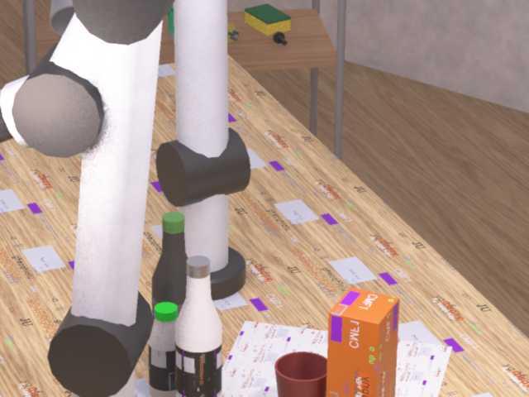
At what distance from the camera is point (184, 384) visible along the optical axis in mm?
2612

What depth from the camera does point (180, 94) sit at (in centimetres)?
283.4

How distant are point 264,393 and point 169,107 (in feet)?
3.115

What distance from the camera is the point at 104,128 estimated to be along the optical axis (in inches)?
92.77

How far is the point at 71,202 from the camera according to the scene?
10.557ft

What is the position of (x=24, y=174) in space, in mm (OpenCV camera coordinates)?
(-391, -38, 3304)

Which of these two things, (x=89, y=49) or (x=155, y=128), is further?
(x=155, y=128)

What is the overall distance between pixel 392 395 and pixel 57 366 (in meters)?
0.427

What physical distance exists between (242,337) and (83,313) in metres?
0.418

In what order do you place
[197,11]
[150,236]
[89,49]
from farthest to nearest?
[150,236] → [197,11] → [89,49]

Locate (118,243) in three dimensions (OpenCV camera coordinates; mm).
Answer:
(-174, 54, 2427)

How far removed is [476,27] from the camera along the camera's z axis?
5.142 metres

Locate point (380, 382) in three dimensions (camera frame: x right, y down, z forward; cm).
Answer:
(14.4, 22.9, 252.1)

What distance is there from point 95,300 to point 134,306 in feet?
0.184

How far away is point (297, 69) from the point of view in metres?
5.375

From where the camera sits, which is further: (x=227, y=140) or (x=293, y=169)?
(x=293, y=169)

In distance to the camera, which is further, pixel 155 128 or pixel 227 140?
pixel 155 128

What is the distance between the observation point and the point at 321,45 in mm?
3990

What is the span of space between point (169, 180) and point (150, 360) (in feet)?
1.044

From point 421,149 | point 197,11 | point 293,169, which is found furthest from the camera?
point 421,149

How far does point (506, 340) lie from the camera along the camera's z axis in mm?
2846

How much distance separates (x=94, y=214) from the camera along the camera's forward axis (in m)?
2.411

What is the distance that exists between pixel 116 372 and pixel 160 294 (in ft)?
0.758
